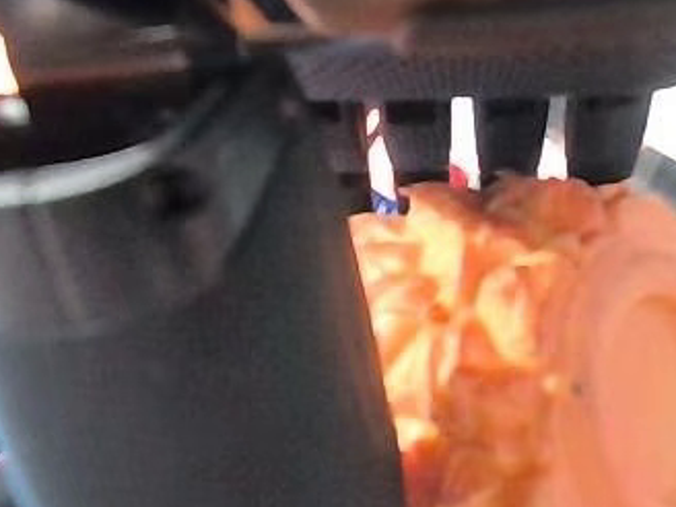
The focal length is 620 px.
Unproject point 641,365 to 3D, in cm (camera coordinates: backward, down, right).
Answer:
(-8.5, 1.6, 4.4)

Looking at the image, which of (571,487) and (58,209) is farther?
(571,487)

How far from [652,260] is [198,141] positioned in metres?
0.07

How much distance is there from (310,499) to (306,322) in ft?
0.06

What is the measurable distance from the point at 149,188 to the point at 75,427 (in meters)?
0.02

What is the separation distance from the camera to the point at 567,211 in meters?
0.09

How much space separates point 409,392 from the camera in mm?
84

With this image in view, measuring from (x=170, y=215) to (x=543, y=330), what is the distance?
0.05 m

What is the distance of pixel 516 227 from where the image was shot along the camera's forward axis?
0.09 m

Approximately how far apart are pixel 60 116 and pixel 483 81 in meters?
0.04

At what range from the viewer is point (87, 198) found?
4.8 cm

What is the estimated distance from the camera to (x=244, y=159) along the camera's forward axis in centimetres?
5.3

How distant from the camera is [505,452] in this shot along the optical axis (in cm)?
8.0

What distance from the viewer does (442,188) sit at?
10.5cm

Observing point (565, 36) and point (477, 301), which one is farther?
point (477, 301)

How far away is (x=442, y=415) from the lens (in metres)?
0.08

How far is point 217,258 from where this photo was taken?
2.09 inches

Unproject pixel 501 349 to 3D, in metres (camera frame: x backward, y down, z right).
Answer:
(-0.081, 0.013, 0.022)

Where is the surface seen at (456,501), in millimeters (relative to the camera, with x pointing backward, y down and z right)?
(-82, 33, 16)
